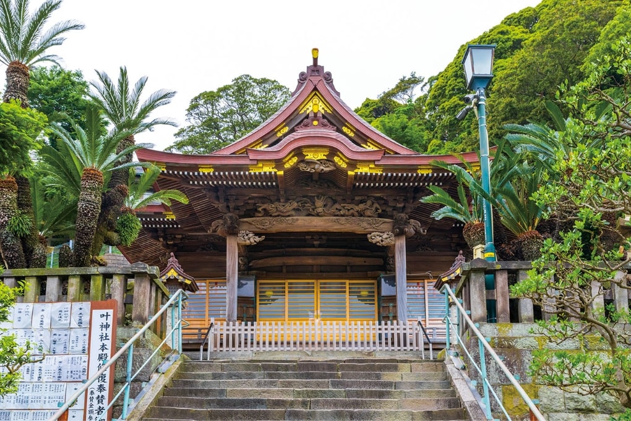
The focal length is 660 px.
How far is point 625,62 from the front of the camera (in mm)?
6719

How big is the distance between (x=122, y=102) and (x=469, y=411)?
9.19 meters

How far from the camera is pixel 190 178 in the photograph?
47.3 ft

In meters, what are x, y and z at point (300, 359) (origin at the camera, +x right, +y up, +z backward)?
(-0.25, -2.60, -11.48)

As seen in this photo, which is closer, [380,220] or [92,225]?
[92,225]

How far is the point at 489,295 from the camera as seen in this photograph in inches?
351

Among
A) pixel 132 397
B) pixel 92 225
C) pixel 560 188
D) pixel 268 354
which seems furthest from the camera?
pixel 268 354

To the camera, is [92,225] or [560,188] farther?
[92,225]

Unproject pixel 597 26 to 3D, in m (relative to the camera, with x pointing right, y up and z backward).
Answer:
(10.36, 6.76, -24.22)

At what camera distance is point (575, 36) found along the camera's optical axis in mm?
24391

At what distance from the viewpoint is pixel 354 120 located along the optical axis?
15.8 metres

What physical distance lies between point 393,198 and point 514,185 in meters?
3.99

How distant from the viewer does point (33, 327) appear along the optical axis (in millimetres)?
9023

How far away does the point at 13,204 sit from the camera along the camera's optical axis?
10.4m

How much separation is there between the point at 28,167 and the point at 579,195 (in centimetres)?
752

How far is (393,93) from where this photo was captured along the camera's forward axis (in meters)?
40.3

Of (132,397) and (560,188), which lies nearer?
(560,188)

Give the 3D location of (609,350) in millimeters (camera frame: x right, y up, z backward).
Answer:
(3727, -1779, -8344)

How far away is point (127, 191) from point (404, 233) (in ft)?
21.0

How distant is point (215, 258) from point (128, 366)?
9.19m

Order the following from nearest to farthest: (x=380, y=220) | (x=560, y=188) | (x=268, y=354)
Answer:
(x=560, y=188) < (x=268, y=354) < (x=380, y=220)

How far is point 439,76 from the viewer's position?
34094 millimetres

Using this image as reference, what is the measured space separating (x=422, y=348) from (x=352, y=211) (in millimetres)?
4604
